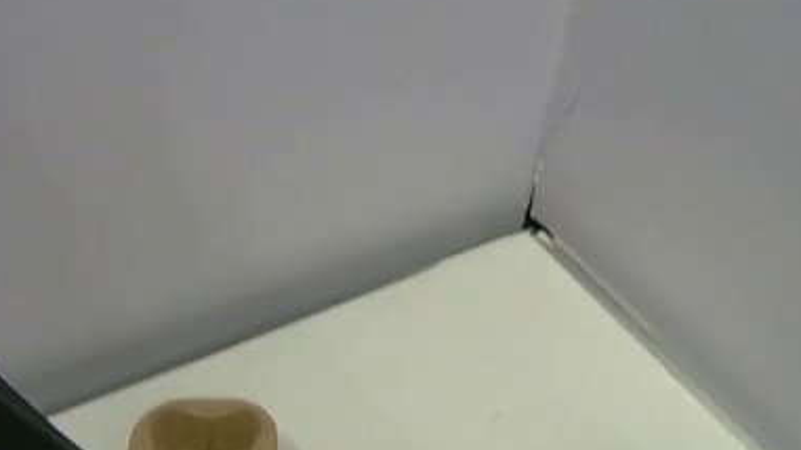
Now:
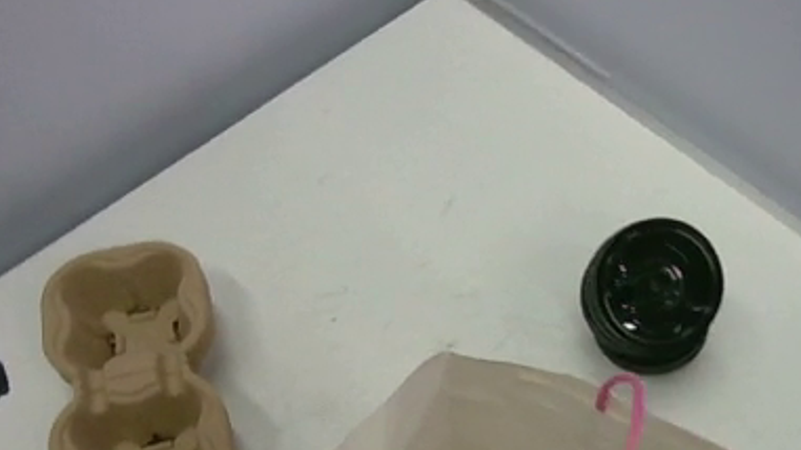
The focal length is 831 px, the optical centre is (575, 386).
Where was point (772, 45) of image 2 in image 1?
[798, 339]
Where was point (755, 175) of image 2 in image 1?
[766, 441]
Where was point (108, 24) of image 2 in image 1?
[251, 216]
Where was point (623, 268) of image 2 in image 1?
out of view
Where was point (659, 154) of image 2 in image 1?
[685, 407]
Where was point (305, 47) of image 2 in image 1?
[399, 258]
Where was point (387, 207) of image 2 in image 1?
[443, 407]
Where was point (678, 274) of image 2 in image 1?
out of view
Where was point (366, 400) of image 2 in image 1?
out of view
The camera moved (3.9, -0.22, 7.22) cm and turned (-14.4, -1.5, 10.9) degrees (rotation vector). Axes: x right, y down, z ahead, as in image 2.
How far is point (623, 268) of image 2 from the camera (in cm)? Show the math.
In image 1: out of view, so can't triangulate
Depth ≈ 56.3 cm
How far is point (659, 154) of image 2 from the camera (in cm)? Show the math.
In image 1: (685, 407)
Lens distortion: small
With the camera's turn undone = (685, 407) rotated by (14.4, 1.5, -10.9) degrees = (692, 171)
Shift in x = 692 − 659 = 33 px
Pixels from centre = 692 − 575 = 117 px
Depth = (focal length × move right − pixels from centre × move ahead) ÷ shift = (831 × 3.9 − 117 × 7.22) ÷ 33 = (3240.9 − 844.74) ÷ 33 = 2396.16 ÷ 33 = 72.6 cm
